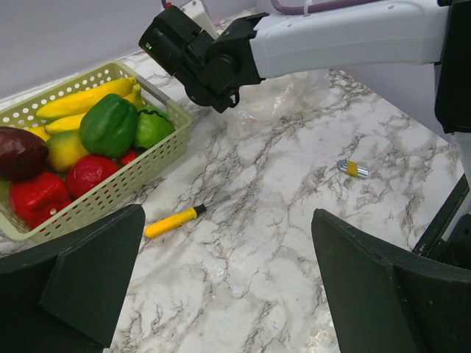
[request] The gripper tips — how far from the green pepper at (108, 126), in cm?
[reply] 32.7
[request] What's the distance between the gripper's fingertips and the green round fruit, in cm?
[reply] 35.2
